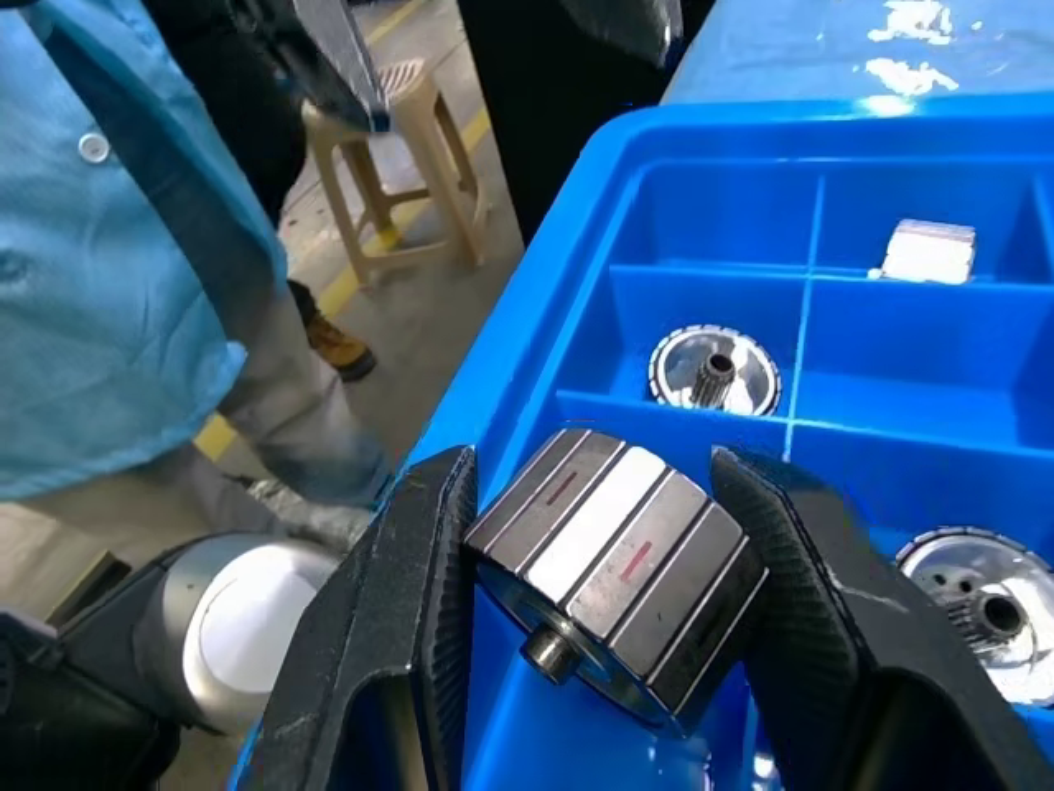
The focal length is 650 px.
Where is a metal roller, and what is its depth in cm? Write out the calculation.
Position in the image: (628, 575)
Edge pixels: (499, 499), (736, 657)
Span in the image = √((736 - 499)² + (657 - 499)²) = 285 px
Real span ≈ 3.4 cm
Distance = focal length × real span / span in the image = 650 × 3.4 / 285 = 7.8 cm
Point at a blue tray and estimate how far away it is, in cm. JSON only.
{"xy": [811, 196], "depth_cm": 19.6}
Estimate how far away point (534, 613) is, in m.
0.083
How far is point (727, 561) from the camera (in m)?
0.077
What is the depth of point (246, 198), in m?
0.523
